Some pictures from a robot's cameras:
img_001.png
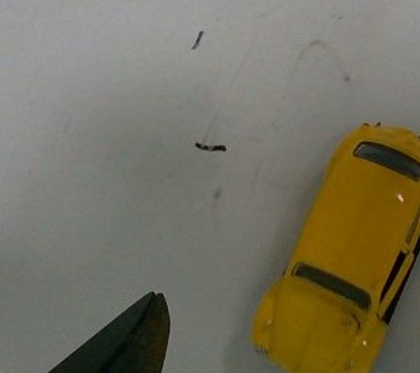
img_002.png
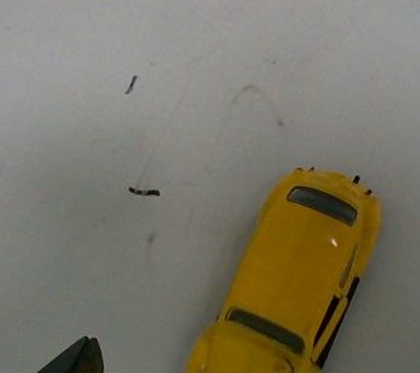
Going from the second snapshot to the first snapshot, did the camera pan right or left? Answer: left
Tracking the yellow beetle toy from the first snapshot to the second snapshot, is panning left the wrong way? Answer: no
